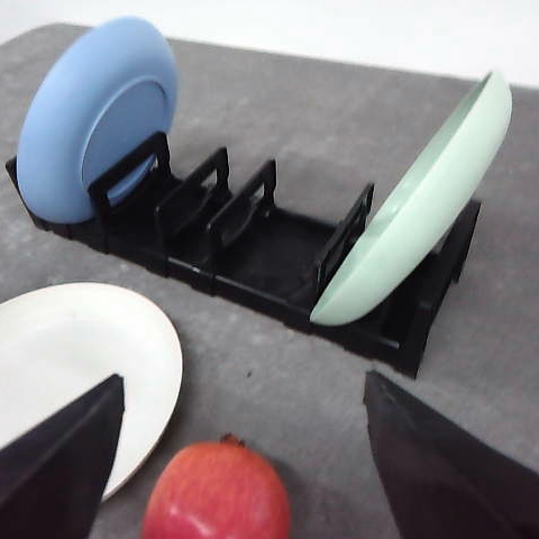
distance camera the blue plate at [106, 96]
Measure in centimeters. 39 cm
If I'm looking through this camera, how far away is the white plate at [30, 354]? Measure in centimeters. 41 cm
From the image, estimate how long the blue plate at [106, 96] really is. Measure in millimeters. 176 mm
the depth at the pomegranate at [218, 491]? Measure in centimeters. 25 cm
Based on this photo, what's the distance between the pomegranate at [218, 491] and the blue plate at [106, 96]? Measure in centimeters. 30 cm
